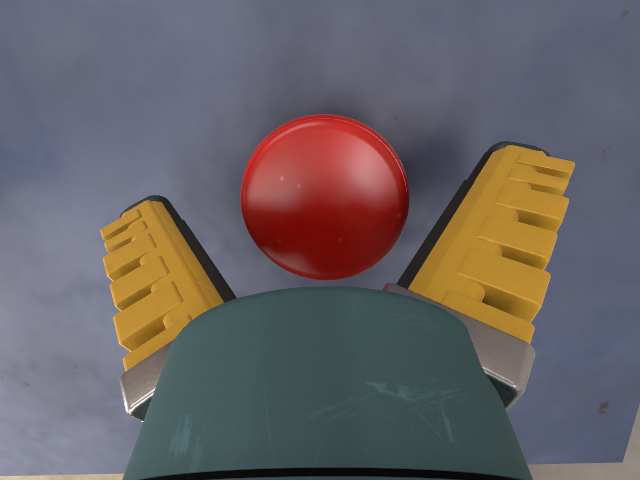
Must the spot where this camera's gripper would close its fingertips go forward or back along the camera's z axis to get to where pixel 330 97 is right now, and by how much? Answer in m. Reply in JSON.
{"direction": "forward", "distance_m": 0.025}

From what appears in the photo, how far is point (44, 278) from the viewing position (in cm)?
19.4

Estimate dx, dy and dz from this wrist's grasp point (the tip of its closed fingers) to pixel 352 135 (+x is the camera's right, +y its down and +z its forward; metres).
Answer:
(0.010, -0.020, -0.018)

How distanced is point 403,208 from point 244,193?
5.8 centimetres

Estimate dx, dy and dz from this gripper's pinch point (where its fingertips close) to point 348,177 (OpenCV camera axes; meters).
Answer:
(0.009, -0.007, -0.013)

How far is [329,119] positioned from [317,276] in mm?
59

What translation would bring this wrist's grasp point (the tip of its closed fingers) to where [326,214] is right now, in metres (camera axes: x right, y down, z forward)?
(0.001, 0.005, -0.007)

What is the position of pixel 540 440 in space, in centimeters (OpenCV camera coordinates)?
(15.7, 14.2, 21.2)

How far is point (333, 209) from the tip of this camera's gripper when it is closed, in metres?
0.010

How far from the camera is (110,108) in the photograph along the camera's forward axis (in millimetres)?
152

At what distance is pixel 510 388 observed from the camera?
4.7 cm

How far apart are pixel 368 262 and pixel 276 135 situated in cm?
5.8

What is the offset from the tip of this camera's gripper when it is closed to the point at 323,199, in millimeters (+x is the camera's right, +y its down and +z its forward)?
(0, 0, -9)

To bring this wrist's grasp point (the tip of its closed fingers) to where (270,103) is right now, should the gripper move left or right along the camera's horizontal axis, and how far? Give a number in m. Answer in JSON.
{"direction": "left", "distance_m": 0.025}

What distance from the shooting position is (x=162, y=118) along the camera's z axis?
152 mm

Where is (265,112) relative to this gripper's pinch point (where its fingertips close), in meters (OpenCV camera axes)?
(-0.028, -0.048, 0.030)

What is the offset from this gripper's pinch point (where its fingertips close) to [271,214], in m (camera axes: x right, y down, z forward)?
(-0.019, 0.005, -0.005)

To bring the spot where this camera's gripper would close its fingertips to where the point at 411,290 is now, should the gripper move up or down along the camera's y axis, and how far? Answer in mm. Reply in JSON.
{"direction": "down", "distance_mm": 25}

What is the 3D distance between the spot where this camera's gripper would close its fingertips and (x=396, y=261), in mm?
73

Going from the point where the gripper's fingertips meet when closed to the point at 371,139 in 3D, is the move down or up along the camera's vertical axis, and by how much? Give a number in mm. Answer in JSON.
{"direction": "up", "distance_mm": 19}
